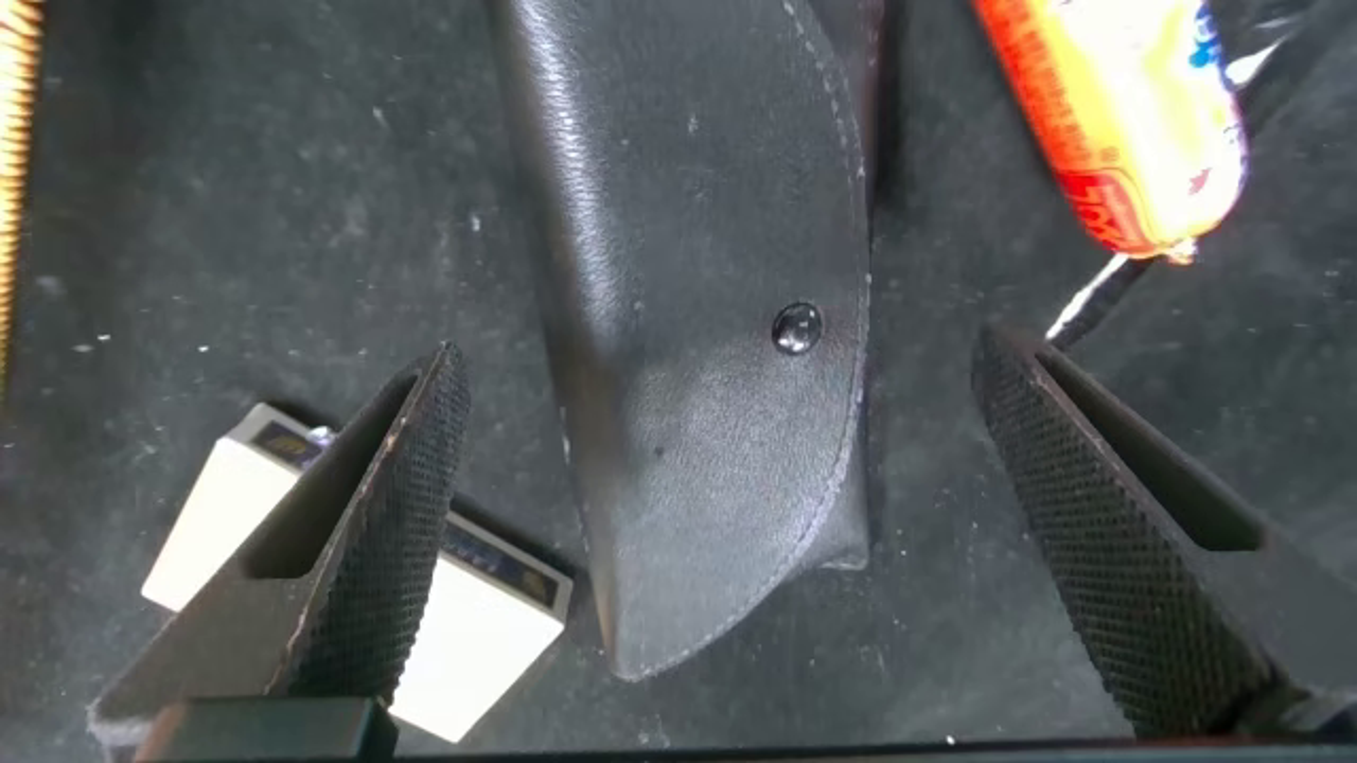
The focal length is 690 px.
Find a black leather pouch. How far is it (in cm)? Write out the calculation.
Position in the image: (690, 318)
Edges: (548, 340), (866, 340)
Size in pixels = 866 - 548 = 318 px
True size ≈ 5.9 cm
Distance = focal length × true size / size in pixels = 690 × 5.9 / 318 = 12.8 cm
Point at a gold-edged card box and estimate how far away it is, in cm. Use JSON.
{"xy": [206, 530], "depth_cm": 17.2}
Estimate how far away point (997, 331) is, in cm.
11.1
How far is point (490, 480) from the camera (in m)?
0.181
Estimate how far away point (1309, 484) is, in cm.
16.3
